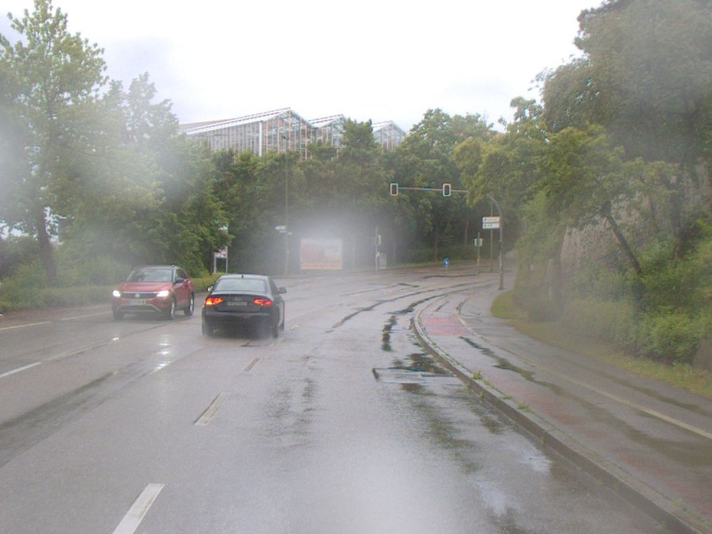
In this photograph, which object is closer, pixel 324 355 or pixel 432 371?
pixel 432 371

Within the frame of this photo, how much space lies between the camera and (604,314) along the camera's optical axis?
2337 centimetres

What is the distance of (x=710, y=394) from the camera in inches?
530

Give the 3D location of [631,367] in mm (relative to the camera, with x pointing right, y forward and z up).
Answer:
(4295, 17141, -1500)

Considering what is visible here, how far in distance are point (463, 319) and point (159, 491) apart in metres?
25.7

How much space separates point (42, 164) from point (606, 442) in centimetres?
3235

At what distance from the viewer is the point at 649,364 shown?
672 inches

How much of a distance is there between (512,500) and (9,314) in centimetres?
2607

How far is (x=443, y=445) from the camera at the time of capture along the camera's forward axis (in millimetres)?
9950

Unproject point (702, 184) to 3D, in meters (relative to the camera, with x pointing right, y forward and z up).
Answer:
(10.79, 34.45, 2.45)

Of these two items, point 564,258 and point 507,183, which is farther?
point 564,258

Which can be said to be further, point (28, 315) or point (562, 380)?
point (28, 315)

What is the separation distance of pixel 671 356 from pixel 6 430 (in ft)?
38.8

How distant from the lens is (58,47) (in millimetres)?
35824

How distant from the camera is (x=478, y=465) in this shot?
28.5 feet

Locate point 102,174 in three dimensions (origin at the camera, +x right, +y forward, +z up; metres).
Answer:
(-8.66, 37.11, 3.02)

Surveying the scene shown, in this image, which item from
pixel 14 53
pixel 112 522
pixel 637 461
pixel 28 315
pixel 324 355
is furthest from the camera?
pixel 14 53

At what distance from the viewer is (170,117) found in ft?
168

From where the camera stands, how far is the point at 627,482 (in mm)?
7861

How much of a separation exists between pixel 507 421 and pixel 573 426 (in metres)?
1.43

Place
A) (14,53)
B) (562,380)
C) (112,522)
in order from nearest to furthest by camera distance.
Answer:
(112,522) < (562,380) < (14,53)

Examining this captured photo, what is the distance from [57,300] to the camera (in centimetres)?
3569

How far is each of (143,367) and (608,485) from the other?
967 centimetres
